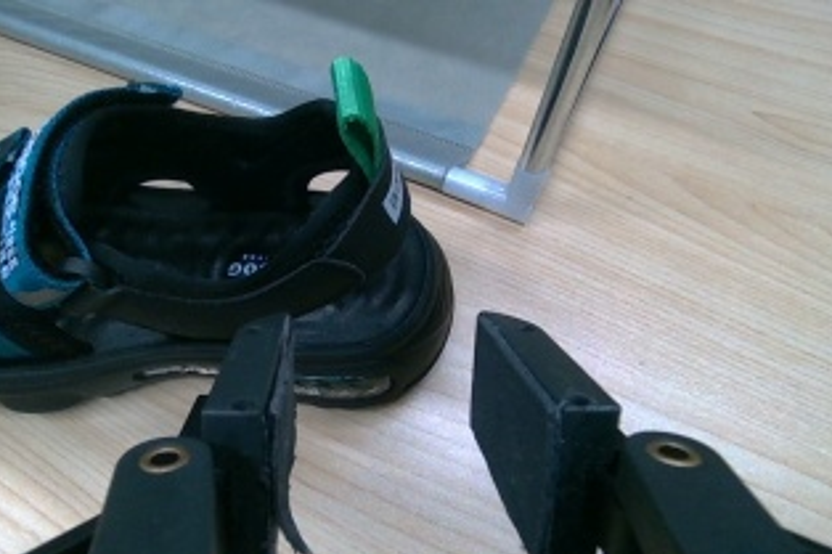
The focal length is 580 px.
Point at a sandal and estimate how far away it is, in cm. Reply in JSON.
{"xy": [131, 231], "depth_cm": 20.0}
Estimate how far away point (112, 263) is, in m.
0.13
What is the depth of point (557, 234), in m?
0.22
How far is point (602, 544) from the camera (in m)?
0.07
